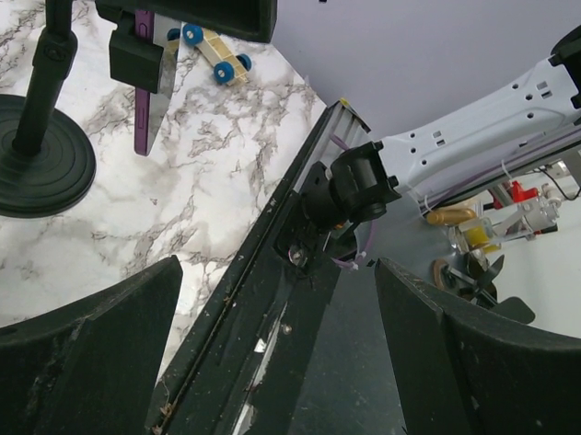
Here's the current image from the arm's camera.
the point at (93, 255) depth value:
0.322 metres
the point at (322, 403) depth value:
0.423 metres
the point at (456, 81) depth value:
0.640 metres
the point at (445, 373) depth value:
0.082 metres
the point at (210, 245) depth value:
0.407 metres
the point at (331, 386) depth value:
0.441 metres
